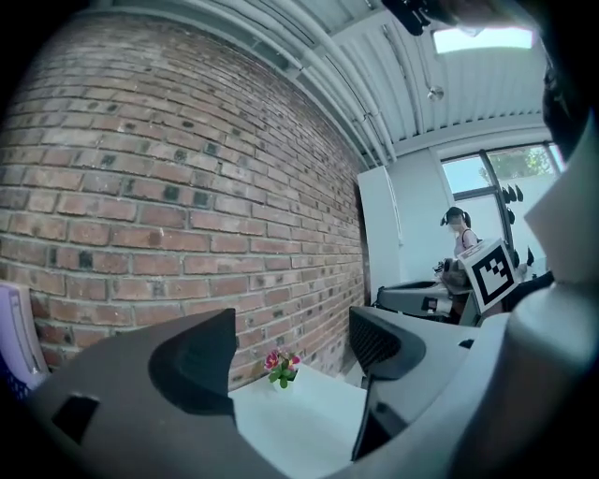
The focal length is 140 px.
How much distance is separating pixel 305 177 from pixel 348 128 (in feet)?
4.789

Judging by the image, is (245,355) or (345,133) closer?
(245,355)

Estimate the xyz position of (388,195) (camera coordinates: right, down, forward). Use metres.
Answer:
(0.749, -0.363, 1.036)

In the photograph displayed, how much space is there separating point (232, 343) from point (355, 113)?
177.4 cm

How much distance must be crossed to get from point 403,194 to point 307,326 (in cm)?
233.8

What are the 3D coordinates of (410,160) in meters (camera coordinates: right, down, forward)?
(1.834, -1.304, 1.790)

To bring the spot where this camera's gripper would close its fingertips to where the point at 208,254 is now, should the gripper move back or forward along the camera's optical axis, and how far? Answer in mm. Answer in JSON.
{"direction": "forward", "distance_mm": 227}

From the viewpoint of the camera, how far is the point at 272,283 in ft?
1.563

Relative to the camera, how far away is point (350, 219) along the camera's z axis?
108.6cm

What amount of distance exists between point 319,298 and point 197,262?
0.551 meters

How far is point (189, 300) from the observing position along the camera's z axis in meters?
0.282

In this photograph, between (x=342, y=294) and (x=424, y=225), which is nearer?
(x=342, y=294)

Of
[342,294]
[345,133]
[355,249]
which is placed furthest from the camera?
[345,133]

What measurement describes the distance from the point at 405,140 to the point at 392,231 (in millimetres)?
2064

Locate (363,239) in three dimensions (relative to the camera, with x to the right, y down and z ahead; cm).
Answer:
(61.7, -0.4, 127.9)

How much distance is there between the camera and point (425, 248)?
63.81 inches

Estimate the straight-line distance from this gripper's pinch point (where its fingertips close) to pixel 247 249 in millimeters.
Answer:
359

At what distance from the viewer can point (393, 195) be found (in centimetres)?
117.1

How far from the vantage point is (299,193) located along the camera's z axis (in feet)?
2.127

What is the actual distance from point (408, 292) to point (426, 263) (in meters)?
2.203

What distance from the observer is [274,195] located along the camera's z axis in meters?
0.535

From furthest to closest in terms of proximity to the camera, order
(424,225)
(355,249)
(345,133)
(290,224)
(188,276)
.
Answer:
(424,225) → (345,133) → (355,249) → (290,224) → (188,276)

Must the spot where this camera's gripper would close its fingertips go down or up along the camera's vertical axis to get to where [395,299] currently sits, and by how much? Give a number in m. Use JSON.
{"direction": "down", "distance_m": 0.034}

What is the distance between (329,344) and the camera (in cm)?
68.0

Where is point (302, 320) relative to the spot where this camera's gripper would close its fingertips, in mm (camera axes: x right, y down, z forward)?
(8, 293, 444)

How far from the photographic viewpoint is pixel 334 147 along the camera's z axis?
1.110 m

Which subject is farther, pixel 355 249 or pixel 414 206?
pixel 414 206
